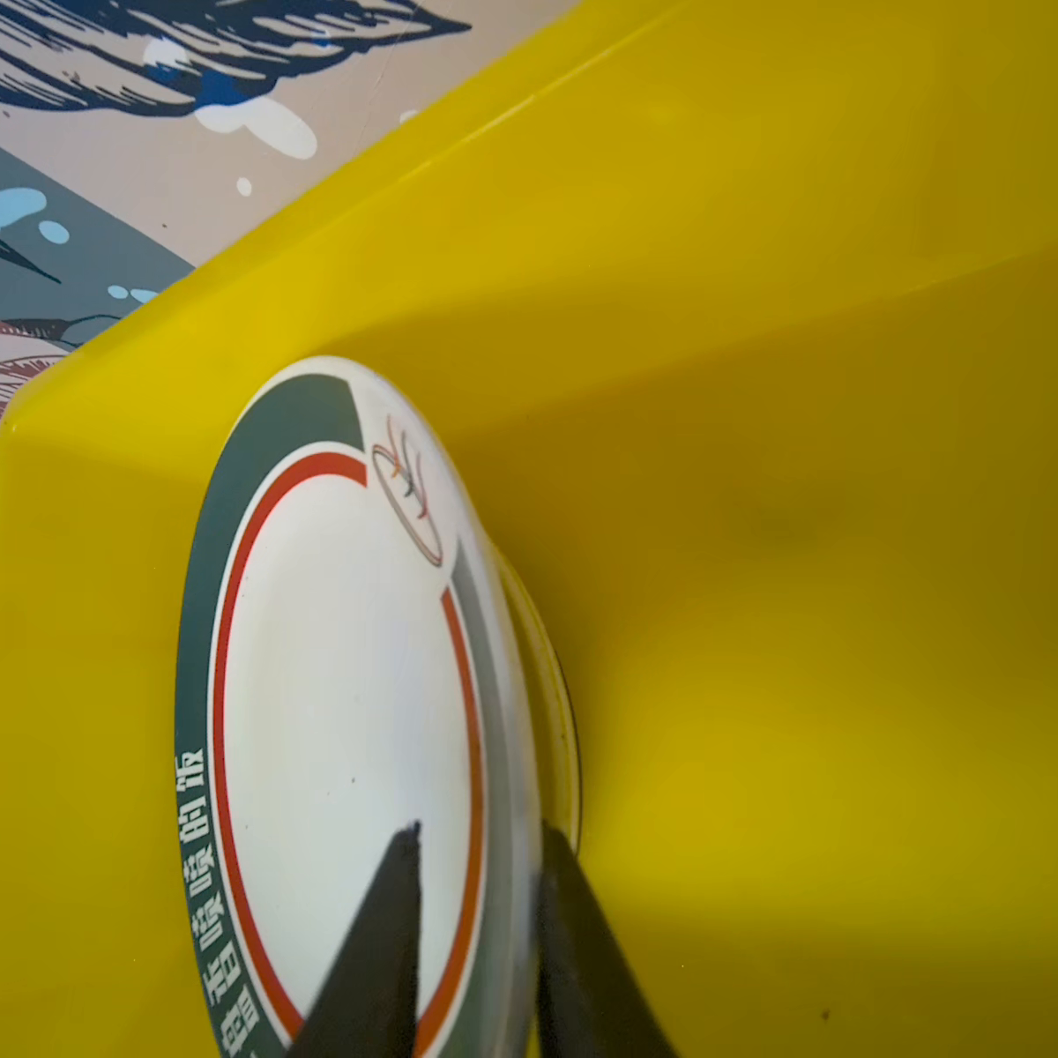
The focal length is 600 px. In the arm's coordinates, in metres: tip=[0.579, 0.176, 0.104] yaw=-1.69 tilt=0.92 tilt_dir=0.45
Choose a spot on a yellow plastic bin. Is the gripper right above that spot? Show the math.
Yellow plastic bin: pixel (928, 398)
Where the gripper would land: (639, 795)
Gap right in the picture ≈ 0.075 m
Gap up in the picture ≈ 0.082 m
Picture right, in the arm's axes = (cos(yaw), sin(yaw)) = (cos(-1.69), sin(-1.69)) = (-0.119, -0.993)
Picture up, in the arm's axes = (-sin(yaw), cos(yaw)) = (0.993, -0.119)
Move = gap right * picture right + gap up * picture up = 0.075 * (-0.119, -0.993) + 0.082 * (0.993, -0.119) = (0.073, -0.084) m
New position = tip + move = (0.579, 0.176) + (0.073, -0.084) = (0.652, 0.092) m
Distance to move = sqrt(0.073^2 + (-0.084)^2) = 0.111 m
Lined up (within 0.02 m)? 0.111 >= 0.02, so no
